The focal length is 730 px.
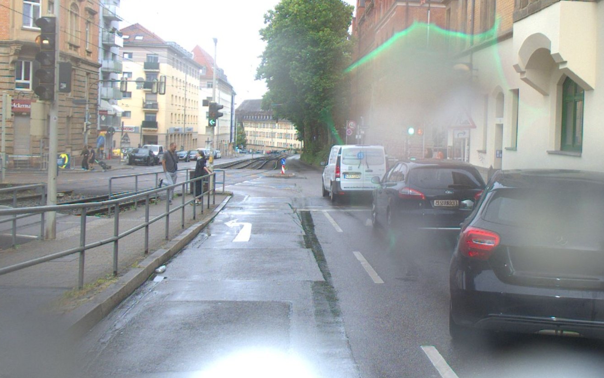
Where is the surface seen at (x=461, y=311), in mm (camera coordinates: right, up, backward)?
(1240, -908, -5682)

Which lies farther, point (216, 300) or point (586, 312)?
point (216, 300)

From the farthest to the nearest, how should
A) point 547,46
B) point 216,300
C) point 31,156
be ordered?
point 31,156 → point 547,46 → point 216,300

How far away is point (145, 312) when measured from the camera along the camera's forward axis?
24.0 feet

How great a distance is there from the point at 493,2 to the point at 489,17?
20.7 inches

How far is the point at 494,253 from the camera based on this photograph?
5.59 meters

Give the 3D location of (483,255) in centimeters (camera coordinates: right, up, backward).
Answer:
(141, -49, -564)

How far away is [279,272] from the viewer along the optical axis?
9.70m

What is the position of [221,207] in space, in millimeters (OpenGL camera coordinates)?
(-2304, -506, -21462)

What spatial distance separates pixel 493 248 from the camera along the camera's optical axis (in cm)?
559

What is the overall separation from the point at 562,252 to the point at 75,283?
229 inches

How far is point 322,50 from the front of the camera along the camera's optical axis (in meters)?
75.4

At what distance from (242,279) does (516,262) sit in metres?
4.59

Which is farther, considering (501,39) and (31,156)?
(31,156)

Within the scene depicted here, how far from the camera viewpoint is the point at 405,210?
12.2 meters

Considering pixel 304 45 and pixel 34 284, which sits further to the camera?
pixel 304 45

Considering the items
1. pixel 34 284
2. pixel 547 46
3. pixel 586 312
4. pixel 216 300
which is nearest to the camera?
pixel 586 312

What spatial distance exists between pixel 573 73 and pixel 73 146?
45.6m

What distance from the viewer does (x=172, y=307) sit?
24.4 ft

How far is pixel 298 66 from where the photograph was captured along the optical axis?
75.8m

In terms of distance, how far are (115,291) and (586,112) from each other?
12426 mm

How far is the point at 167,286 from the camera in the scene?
343 inches

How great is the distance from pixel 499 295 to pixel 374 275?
3.95 m
